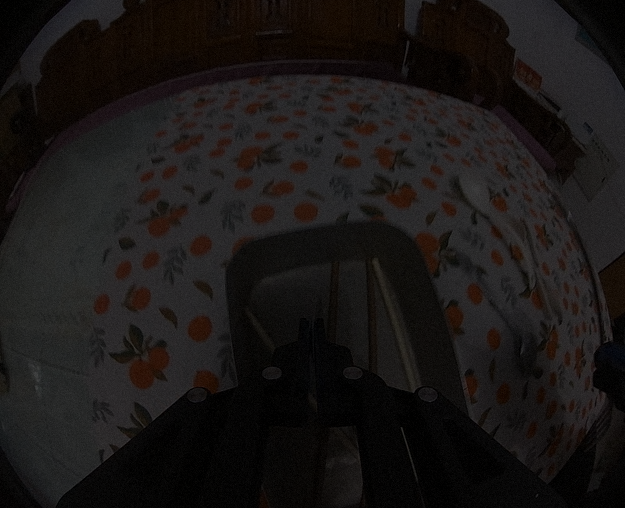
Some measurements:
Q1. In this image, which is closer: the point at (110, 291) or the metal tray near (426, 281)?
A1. the metal tray near (426, 281)

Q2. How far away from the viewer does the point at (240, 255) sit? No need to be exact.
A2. around 14 centimetres

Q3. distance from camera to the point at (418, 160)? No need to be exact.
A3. around 27 centimetres

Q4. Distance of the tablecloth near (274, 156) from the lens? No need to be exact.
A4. around 26 centimetres

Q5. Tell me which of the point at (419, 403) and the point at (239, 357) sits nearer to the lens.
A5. the point at (419, 403)

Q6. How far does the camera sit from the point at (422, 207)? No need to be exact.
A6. around 24 centimetres

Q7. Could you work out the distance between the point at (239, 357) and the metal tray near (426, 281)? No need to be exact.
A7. around 12 centimetres

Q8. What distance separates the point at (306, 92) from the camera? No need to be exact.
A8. around 35 centimetres

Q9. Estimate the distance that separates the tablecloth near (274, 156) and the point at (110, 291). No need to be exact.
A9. around 23 centimetres

